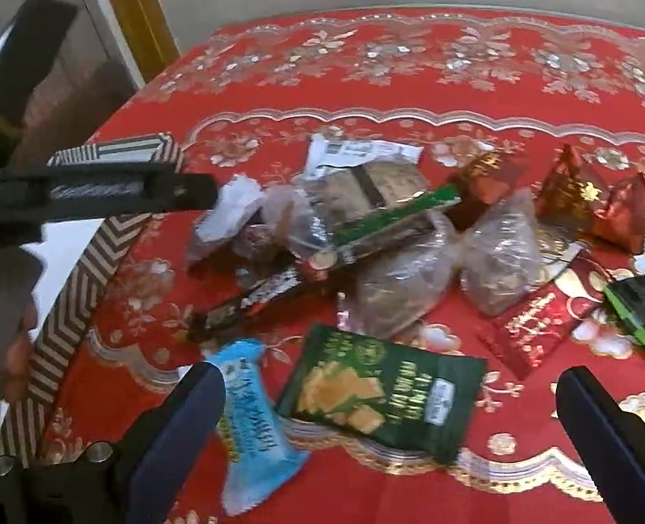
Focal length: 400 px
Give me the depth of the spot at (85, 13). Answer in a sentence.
The estimated depth of the spot at (85, 13) from the camera is 585 millimeters.
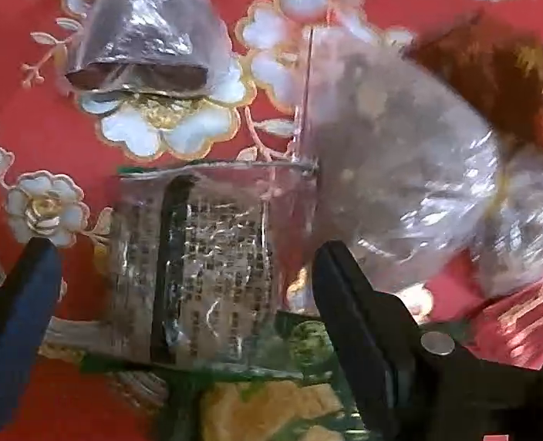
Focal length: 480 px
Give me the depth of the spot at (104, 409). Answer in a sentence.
The estimated depth of the spot at (104, 409) from the camera is 143 millimeters.
